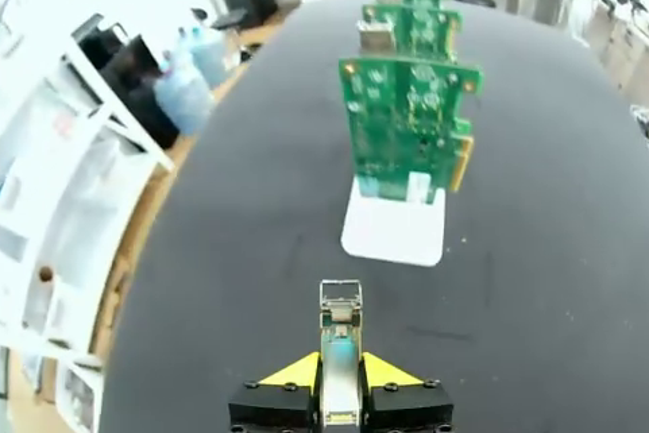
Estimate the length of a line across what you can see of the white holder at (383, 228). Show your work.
True size ≈ 8.3 cm
Edge pixels: (345, 216), (443, 229)
Apparent size = √((443 - 345)² + (229 - 216)²) = 99 px
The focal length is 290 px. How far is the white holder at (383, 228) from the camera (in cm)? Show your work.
Depth = focal length · true size / apparent size = 290 · 8.3 / 99 = 24.3 cm
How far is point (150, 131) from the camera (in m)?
1.27
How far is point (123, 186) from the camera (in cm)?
109.7
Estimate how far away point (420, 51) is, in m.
0.16
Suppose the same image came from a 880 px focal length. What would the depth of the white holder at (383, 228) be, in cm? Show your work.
Depth = focal length · true size / apparent size = 880 · 8.3 / 99 = 73.8 cm
